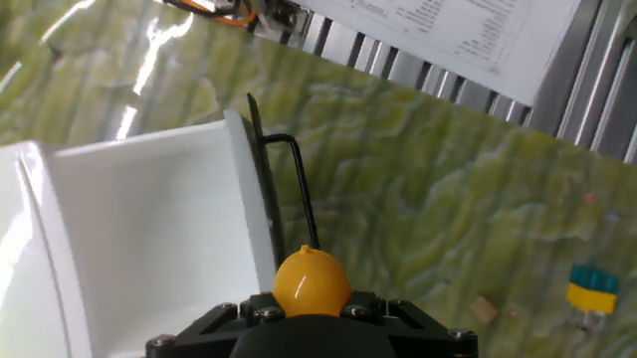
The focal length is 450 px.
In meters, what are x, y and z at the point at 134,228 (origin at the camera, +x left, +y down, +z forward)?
(0.162, 0.046, 0.392)

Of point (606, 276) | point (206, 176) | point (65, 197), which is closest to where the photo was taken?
point (65, 197)

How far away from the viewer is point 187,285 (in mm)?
395

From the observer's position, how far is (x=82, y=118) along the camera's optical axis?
1.650ft

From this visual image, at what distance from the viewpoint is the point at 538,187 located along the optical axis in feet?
1.622

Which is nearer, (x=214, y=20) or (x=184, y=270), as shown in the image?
(x=184, y=270)

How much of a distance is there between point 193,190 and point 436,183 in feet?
0.852

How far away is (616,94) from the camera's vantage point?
0.493 meters

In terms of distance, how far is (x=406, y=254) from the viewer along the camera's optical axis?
1.632ft

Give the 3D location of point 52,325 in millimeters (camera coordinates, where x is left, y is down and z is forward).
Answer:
(179, 100, 300)

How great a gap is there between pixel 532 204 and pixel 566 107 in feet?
0.366

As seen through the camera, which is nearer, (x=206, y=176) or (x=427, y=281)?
(x=206, y=176)

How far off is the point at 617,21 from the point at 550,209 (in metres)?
0.218

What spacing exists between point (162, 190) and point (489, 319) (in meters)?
0.359

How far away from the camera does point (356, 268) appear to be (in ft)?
1.638

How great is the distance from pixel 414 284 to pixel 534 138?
0.681 ft

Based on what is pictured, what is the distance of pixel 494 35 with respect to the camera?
19.45 inches

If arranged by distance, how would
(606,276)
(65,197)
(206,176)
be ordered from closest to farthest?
1. (65,197)
2. (206,176)
3. (606,276)

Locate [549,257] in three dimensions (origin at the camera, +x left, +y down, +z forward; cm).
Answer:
(-25.0, 9.0, 49.5)

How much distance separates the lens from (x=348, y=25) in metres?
0.498

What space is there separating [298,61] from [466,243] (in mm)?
274

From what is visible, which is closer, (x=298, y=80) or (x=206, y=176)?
(x=206, y=176)

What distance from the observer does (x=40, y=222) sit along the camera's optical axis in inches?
11.88
